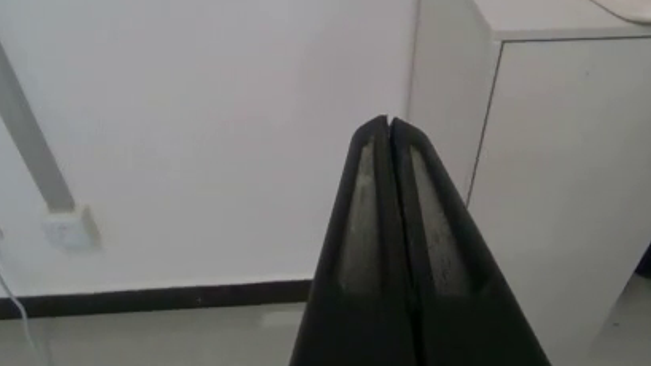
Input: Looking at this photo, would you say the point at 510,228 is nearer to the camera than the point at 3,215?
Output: Yes.
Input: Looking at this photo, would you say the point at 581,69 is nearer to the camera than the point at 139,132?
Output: Yes.
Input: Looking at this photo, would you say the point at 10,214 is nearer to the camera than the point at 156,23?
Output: No.
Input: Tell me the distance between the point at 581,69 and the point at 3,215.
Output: 85.6 cm.
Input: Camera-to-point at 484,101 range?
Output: 44.2 cm.
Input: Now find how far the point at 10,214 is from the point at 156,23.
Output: 42.7 cm.
